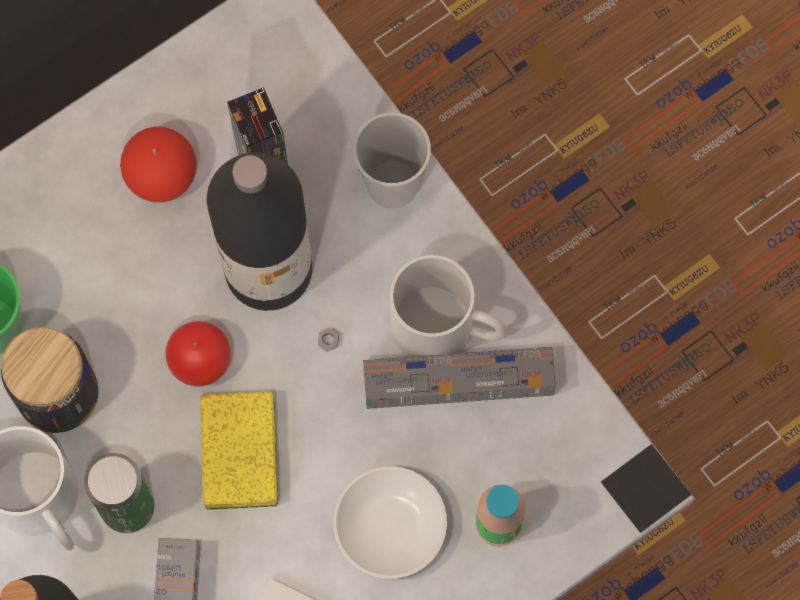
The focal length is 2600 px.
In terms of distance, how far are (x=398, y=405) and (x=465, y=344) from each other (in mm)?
90

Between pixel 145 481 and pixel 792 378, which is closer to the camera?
pixel 145 481

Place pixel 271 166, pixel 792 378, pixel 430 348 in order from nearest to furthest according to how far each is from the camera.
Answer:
pixel 271 166 < pixel 430 348 < pixel 792 378

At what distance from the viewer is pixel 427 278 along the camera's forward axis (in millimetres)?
2553

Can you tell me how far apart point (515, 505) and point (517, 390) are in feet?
0.512

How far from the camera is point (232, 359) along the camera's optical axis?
8.436ft

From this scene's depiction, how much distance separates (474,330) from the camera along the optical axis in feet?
8.354

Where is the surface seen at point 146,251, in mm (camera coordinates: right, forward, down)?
(-253, 2601, -48)

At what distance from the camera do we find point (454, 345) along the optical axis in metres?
2.525

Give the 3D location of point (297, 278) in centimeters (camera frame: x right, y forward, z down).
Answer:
(-9.9, 252.1, -2.1)

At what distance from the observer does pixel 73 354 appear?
244.9 cm

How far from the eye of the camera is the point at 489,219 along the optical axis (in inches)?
130.64

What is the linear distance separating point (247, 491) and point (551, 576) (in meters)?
0.304

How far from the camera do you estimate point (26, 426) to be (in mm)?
2554

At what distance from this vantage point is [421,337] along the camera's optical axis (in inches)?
97.37

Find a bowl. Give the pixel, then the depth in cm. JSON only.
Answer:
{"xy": [390, 522], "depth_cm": 252.4}

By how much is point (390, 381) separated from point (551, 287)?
800mm

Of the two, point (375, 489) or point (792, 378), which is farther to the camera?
point (792, 378)
